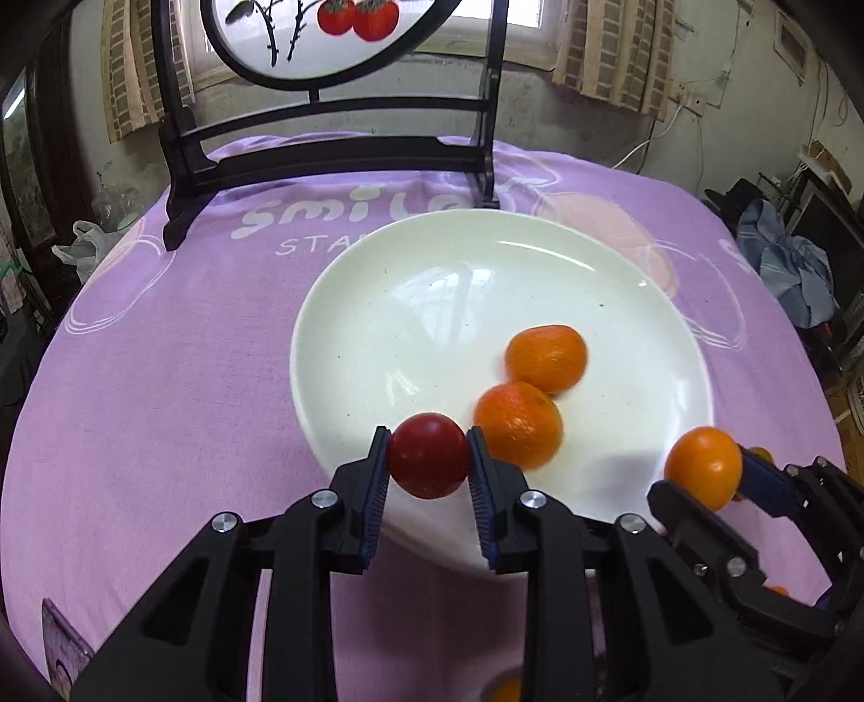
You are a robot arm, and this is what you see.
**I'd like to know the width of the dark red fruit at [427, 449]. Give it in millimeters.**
It's about 30 millimeters across.

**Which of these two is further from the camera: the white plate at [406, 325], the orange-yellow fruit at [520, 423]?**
The white plate, I'd say.

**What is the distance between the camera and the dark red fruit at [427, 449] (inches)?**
4.1 inches from the camera.

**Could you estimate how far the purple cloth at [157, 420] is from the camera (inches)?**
Its depth is about 6.2 inches.

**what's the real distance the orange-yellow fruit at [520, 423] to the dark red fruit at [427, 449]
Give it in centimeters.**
It's about 4.7 centimeters.

